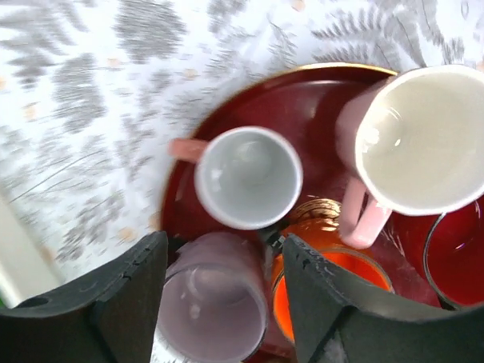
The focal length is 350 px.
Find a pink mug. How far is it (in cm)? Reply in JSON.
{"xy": [425, 127], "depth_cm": 22.9}
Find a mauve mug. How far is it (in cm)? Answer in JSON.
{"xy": [213, 313], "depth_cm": 30.6}
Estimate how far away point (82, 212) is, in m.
0.355
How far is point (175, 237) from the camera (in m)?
0.326
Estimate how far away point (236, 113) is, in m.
0.310
